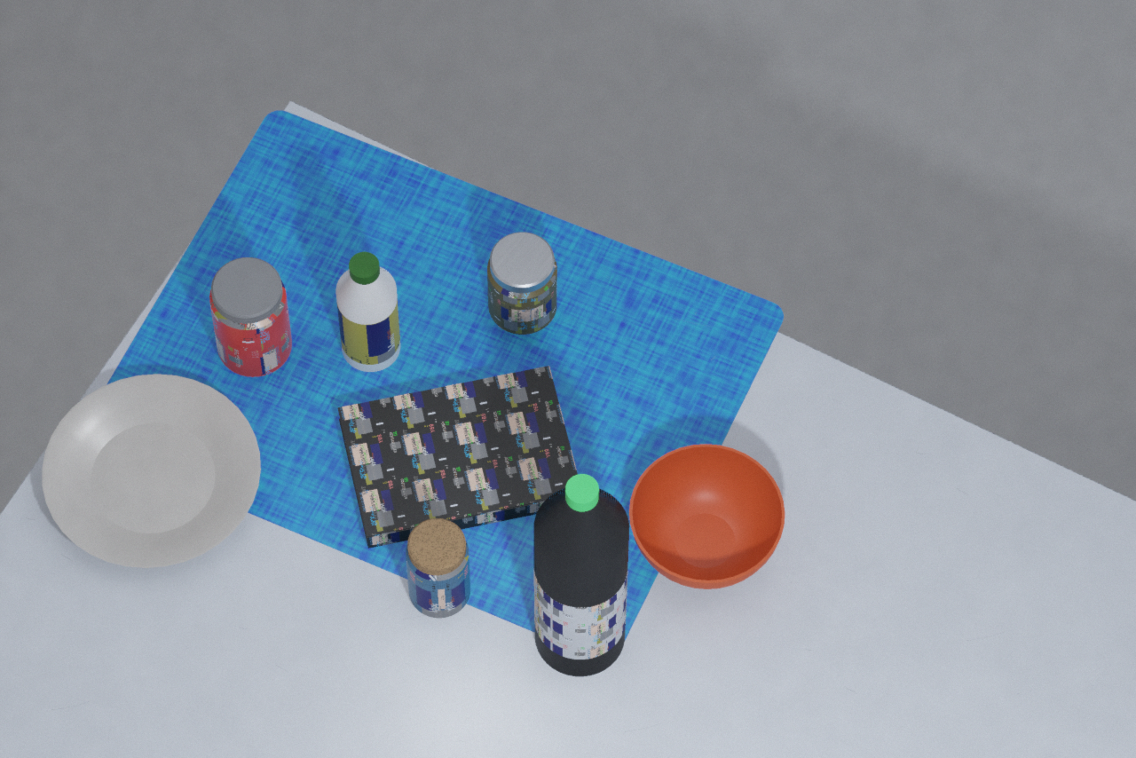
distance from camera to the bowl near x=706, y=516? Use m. 3.63 metres.
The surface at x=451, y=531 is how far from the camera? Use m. 3.50 metres.
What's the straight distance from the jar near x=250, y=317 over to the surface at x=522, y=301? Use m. 0.27 metres.
